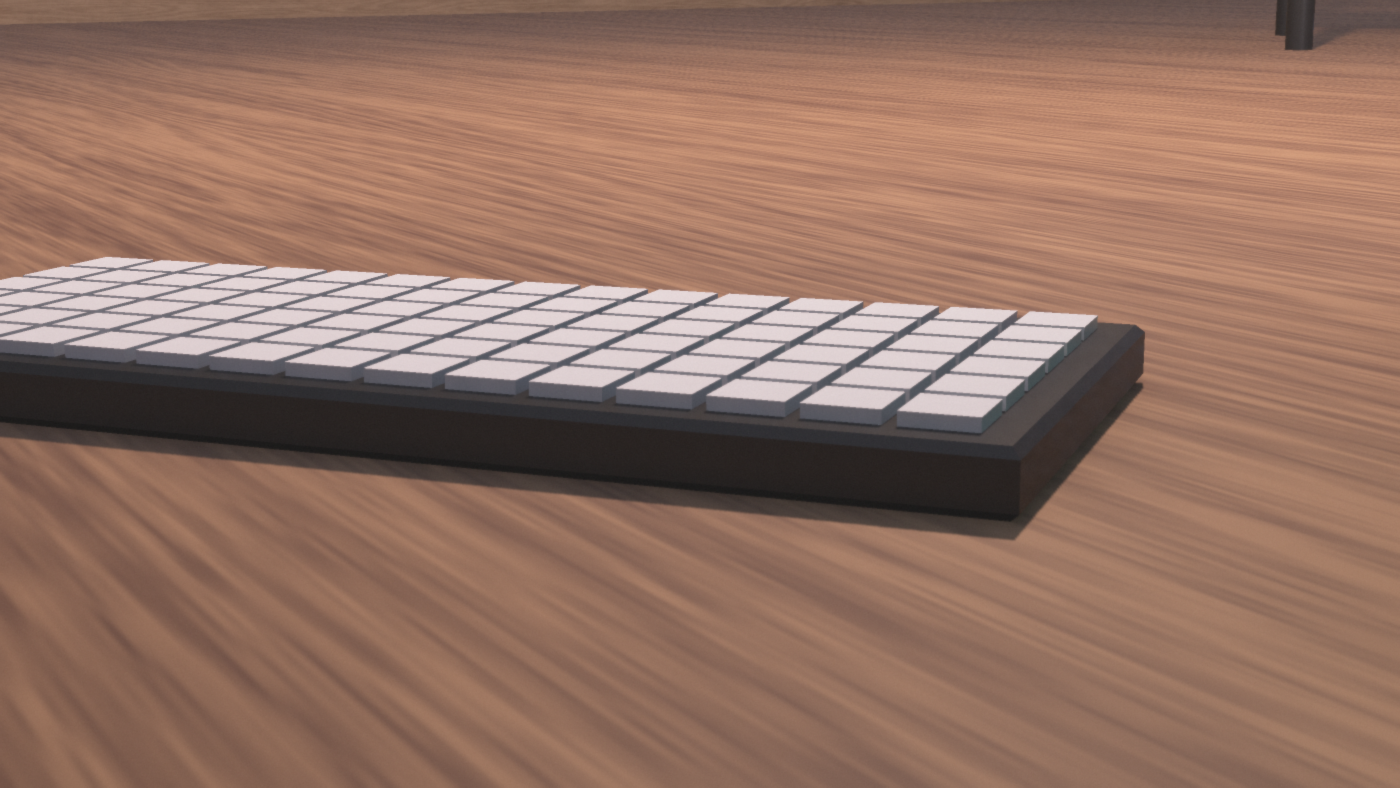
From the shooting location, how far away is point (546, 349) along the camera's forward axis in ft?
1.395

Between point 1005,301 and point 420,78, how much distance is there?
117.7 cm

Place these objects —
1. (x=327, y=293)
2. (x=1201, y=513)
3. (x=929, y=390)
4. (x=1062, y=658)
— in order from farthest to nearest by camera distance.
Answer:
(x=327, y=293)
(x=929, y=390)
(x=1201, y=513)
(x=1062, y=658)

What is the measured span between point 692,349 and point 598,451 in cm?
5.8

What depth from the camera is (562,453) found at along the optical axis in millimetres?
383

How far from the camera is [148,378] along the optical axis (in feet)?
1.371

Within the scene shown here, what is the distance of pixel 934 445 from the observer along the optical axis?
35.6 cm

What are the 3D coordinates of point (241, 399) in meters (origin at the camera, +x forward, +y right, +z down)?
(0.409, -0.095, 0.001)

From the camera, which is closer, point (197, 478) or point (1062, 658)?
point (1062, 658)

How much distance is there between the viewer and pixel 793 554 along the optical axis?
1.102ft

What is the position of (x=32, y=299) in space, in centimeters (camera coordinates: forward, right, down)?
(49.3, -16.7, -2.4)

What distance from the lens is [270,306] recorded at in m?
0.481

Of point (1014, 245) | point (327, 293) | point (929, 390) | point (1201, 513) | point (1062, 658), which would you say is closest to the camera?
point (1062, 658)

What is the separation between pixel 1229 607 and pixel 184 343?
9.37 inches

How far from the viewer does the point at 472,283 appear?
0.513m

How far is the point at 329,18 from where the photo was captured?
3.427 metres

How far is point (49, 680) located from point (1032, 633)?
5.62 inches

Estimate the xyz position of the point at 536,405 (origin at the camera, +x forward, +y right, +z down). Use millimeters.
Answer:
(386, -32, 2)

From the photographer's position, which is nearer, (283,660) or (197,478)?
(283,660)

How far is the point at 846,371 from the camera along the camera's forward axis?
1.341 ft

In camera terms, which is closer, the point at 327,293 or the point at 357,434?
the point at 357,434

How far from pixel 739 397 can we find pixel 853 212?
41.5 cm

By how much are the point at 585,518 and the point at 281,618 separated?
0.229 feet
